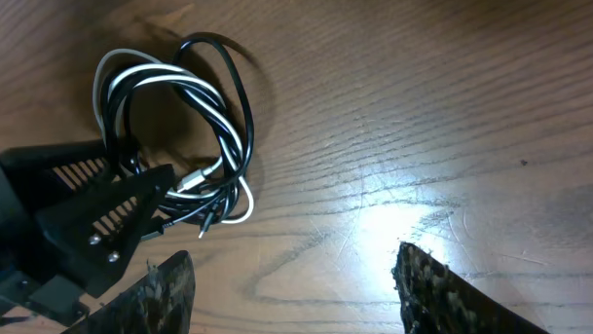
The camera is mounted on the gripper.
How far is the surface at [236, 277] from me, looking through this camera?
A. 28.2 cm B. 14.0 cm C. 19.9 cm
A. 28.2 cm
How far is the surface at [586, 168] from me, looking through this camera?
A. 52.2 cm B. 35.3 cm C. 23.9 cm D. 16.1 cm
D. 16.1 cm
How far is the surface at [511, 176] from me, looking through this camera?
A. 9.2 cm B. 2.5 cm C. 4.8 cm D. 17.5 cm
D. 17.5 cm
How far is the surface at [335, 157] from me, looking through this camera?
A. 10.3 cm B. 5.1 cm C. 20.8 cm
C. 20.8 cm
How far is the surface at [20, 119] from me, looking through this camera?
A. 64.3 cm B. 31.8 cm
B. 31.8 cm
